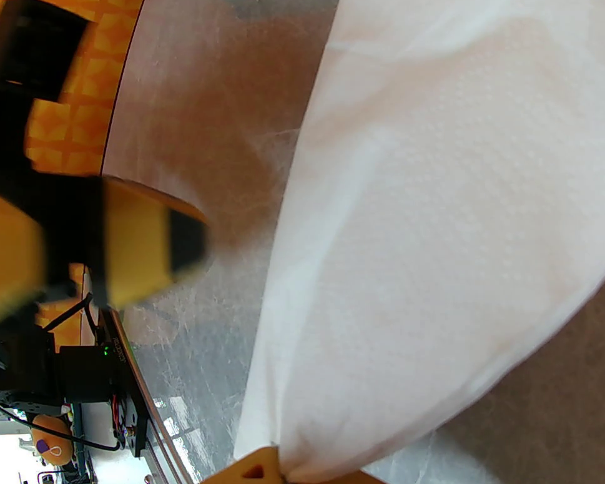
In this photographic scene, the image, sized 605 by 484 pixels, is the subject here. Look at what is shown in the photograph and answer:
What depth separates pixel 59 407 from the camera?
1.102 feet

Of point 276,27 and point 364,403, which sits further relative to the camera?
point 276,27

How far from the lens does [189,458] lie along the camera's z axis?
246 millimetres

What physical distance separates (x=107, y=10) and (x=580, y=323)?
67.9cm

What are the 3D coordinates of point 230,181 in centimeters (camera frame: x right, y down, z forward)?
(-3.6, -3.1, 21.3)

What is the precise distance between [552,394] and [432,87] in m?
0.082

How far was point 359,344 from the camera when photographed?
0.099 m

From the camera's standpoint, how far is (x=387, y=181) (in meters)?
0.108

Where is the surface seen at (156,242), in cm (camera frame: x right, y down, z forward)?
(-5.6, 0.0, 15.5)

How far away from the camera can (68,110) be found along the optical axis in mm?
545

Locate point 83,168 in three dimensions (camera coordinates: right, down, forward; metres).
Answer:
(-0.348, -0.119, 0.594)

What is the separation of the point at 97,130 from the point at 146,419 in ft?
1.509

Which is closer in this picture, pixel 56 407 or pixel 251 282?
pixel 251 282

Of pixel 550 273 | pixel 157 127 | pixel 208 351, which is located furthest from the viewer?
pixel 157 127

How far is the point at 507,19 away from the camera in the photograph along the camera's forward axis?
0.085 meters

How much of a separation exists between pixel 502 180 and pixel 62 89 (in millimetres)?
174

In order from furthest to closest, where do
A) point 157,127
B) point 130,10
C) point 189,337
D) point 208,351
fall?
1. point 130,10
2. point 157,127
3. point 189,337
4. point 208,351

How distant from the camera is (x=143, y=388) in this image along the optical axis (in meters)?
0.332

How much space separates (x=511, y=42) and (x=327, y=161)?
0.220ft

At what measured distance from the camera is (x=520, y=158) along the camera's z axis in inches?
3.29

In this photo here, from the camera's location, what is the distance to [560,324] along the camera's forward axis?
79 millimetres

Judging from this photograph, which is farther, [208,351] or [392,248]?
[208,351]

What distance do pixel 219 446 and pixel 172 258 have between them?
0.397 feet
